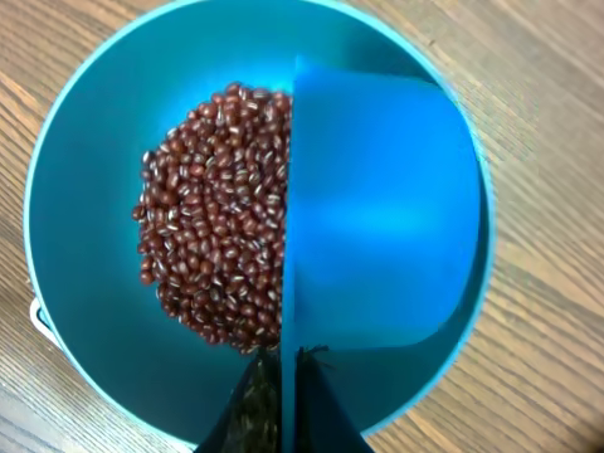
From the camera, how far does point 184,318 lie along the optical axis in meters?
0.20

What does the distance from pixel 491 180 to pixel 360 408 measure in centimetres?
15.5

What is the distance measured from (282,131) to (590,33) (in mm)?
189

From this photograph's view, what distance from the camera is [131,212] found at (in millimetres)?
193

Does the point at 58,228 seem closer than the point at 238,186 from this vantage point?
Yes

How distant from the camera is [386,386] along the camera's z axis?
156 millimetres

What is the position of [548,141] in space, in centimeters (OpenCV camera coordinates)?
(14.2, -4.9, 23.7)

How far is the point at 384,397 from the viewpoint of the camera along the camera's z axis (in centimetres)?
15.3

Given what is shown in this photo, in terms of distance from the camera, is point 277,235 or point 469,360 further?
point 469,360

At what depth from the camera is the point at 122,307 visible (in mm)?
181

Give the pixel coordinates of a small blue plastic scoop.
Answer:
(384, 227)

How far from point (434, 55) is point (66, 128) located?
0.20 metres

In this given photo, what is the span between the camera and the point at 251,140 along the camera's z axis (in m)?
0.19

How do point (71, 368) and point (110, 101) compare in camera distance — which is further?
point (71, 368)

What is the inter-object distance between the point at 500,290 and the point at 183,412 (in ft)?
0.62

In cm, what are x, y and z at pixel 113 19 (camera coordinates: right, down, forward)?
(-11.2, -12.3, 23.8)

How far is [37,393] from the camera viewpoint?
10.33 inches

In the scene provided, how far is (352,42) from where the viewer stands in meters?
0.15
